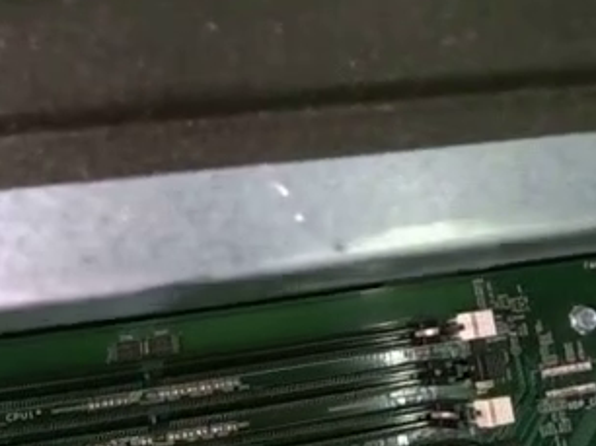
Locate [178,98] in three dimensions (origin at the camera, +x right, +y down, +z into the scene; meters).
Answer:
(-0.007, -0.007, 0.045)

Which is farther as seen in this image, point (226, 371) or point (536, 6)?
point (226, 371)

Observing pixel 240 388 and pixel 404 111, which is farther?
pixel 240 388

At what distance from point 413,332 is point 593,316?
52mm

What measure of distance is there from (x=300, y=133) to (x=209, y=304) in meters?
0.149

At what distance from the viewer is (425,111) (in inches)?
1.98

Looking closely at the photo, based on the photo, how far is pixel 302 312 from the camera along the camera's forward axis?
198mm

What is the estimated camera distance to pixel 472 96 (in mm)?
51

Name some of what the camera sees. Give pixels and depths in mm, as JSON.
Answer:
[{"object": "grey case wall", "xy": [197, 84], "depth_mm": 46}]

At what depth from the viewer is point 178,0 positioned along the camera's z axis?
0.046m

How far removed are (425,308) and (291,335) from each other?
0.037 meters

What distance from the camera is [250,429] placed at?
0.620 feet

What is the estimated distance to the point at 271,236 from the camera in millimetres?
47

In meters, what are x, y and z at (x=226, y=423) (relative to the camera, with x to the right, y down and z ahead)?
(-0.017, 0.048, 0.188)

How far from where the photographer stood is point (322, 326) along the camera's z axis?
0.652 ft

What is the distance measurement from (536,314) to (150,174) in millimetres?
187

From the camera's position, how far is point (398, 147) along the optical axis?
0.162 ft

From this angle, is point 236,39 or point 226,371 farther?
point 226,371
